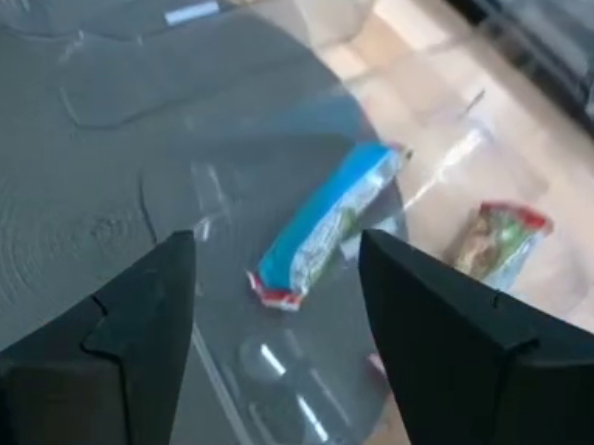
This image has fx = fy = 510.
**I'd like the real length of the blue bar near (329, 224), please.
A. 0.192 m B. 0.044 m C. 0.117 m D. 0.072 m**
C

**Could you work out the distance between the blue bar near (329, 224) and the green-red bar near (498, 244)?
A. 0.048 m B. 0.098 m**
B

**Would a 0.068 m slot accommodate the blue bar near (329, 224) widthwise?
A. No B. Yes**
B

